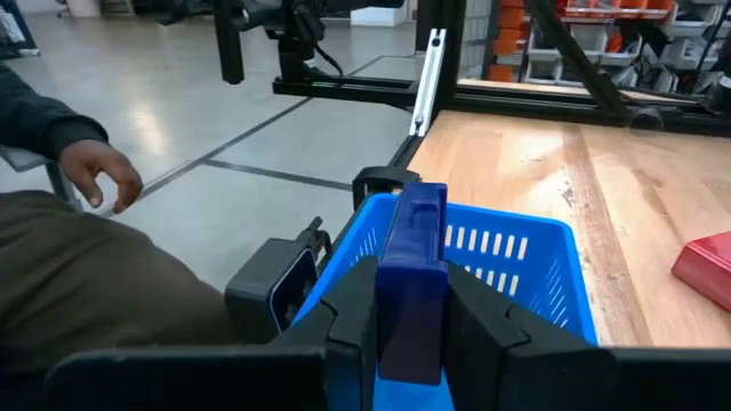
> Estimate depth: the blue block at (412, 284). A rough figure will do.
8cm.
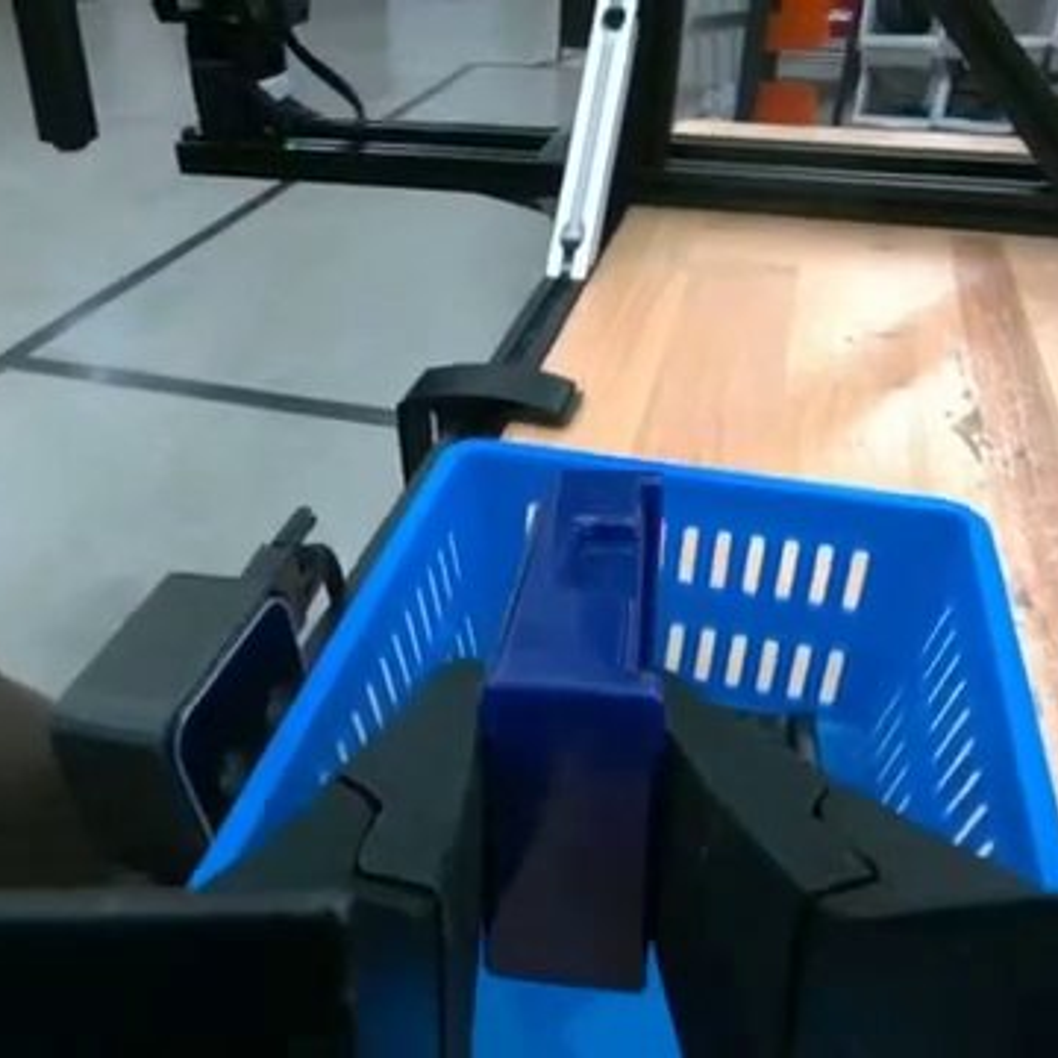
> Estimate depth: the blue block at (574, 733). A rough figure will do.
8cm.
